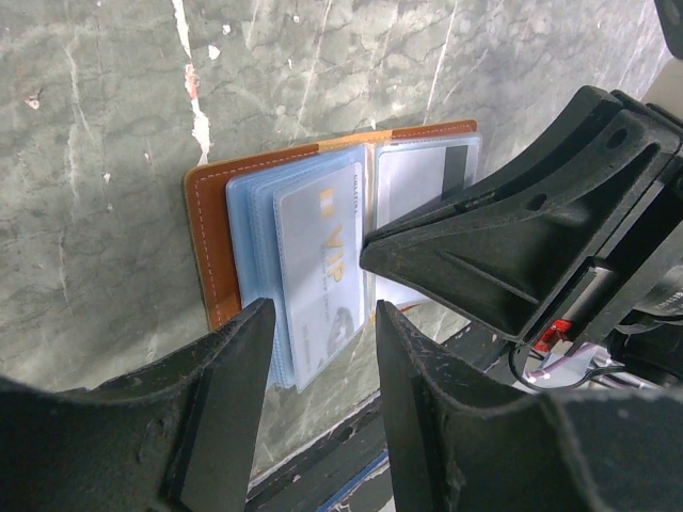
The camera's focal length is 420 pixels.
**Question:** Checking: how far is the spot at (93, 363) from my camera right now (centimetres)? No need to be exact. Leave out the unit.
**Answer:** 14

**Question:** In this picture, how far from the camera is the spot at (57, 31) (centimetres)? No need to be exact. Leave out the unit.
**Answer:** 11

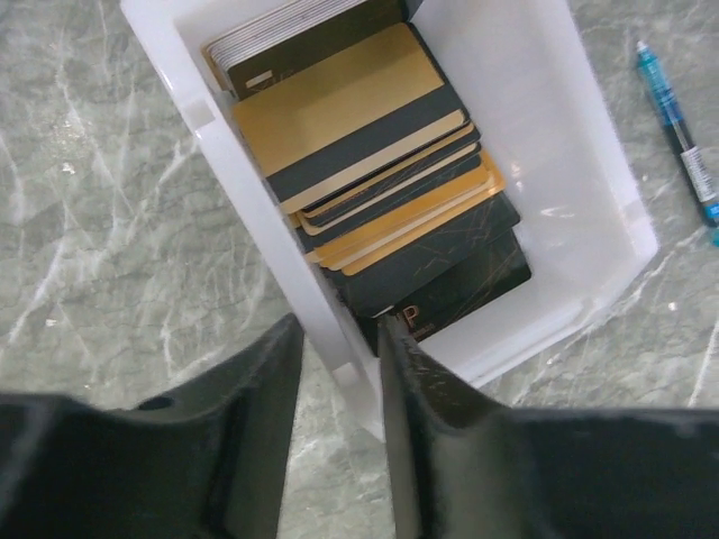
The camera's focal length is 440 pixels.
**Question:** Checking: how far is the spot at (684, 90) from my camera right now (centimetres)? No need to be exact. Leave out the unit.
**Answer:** 23

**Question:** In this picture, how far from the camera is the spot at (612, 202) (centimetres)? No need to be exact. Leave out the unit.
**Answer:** 15

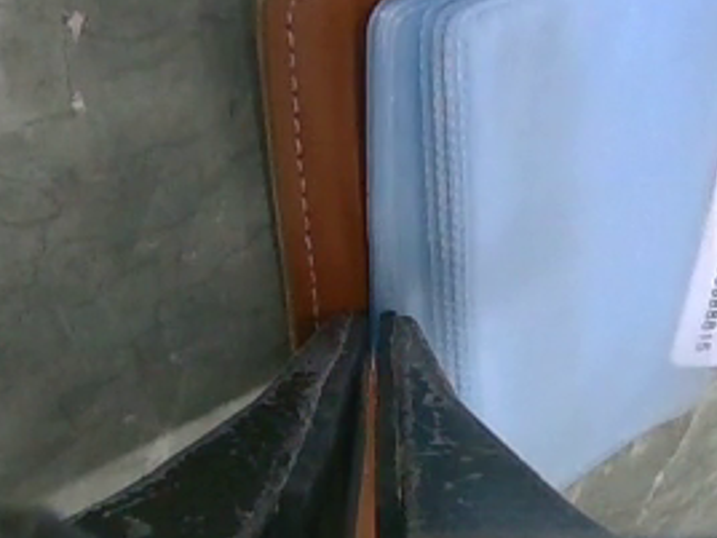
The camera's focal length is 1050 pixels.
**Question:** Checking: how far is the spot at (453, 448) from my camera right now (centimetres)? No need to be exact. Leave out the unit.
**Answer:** 9

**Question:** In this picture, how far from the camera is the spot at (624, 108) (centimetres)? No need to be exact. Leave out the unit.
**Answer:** 14

